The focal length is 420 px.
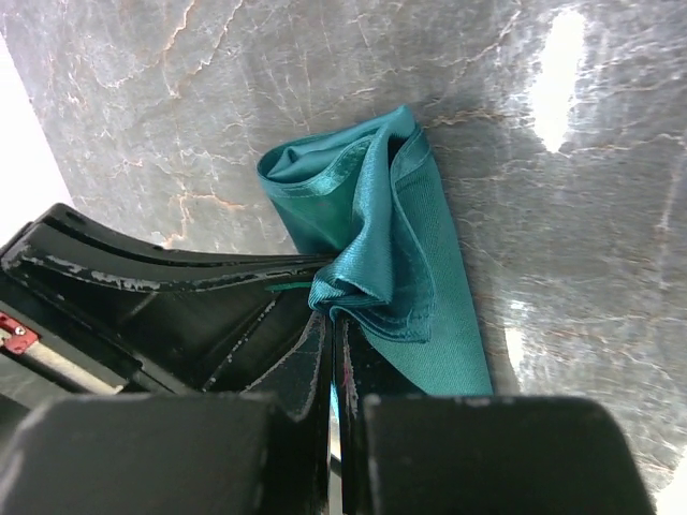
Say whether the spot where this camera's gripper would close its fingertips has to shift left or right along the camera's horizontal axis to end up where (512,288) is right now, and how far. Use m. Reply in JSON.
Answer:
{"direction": "right", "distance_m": 0.062}

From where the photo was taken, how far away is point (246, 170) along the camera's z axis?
223 mm

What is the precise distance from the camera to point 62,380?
0.408 ft

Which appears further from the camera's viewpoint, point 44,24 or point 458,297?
point 44,24

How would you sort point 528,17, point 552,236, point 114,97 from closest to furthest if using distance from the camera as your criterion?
point 528,17 → point 552,236 → point 114,97

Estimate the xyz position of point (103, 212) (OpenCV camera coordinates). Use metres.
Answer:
(-0.243, -0.047, 0.425)

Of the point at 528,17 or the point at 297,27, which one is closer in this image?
the point at 528,17

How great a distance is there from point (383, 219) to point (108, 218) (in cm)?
37.7

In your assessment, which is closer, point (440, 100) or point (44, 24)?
point (440, 100)

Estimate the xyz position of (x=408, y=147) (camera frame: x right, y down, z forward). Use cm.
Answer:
(2.3, -3.8, 14.2)

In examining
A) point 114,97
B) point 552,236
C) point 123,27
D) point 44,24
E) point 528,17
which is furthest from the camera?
point 44,24

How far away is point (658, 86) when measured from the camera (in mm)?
98

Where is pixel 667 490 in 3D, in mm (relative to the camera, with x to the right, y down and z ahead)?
(110, 78, 140)

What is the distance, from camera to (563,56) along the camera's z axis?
4.22 inches

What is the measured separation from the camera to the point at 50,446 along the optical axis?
0.105 ft

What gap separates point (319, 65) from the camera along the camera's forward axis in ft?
0.528

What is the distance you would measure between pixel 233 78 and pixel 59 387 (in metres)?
0.148

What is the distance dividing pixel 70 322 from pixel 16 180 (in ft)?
1.622

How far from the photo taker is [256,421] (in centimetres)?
3.3

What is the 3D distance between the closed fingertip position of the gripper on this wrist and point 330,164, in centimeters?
5.8

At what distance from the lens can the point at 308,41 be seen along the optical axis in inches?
6.27

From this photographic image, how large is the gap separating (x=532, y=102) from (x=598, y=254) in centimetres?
4.8

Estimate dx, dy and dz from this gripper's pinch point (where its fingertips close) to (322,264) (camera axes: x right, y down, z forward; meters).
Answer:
(-0.006, -0.018, 0.024)

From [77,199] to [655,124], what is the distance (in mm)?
522

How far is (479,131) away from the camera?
0.131 m

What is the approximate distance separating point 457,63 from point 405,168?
1.43 inches

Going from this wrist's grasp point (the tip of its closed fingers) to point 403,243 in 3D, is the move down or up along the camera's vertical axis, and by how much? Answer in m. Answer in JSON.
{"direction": "up", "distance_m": 0.026}
